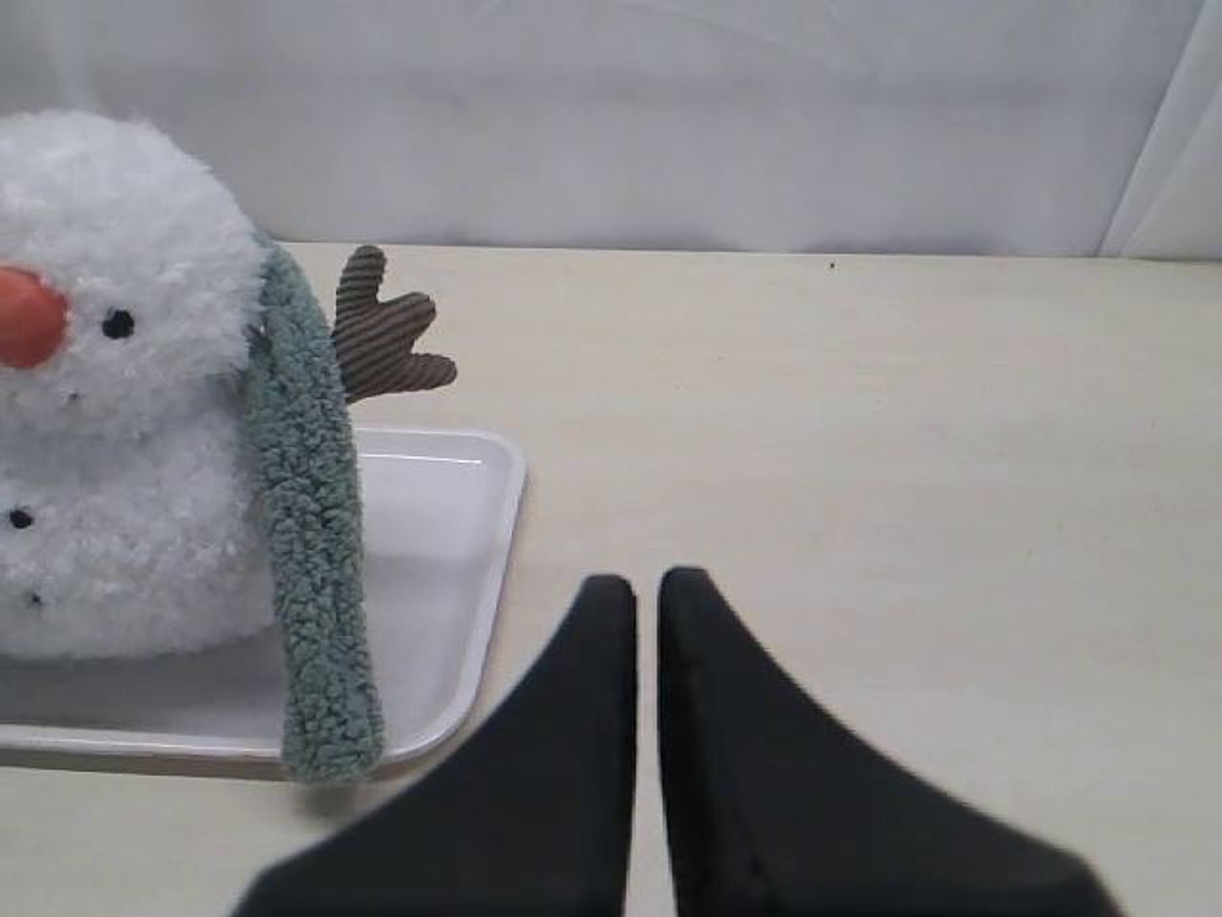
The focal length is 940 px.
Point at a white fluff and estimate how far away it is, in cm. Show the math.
Location: (142, 554)
Edges: (135, 123), (135, 654)
Size in the image = 654 - 123 = 531 px
Real size ≈ 16.8 cm
Depth = focal length * real size / size in the image = 940 * 16.8 / 531 = 29.7 cm
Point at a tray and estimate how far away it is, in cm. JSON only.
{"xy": [443, 488], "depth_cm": 44.4}
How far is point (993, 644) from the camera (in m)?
0.37
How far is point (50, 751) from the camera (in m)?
0.32
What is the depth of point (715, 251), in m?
0.69
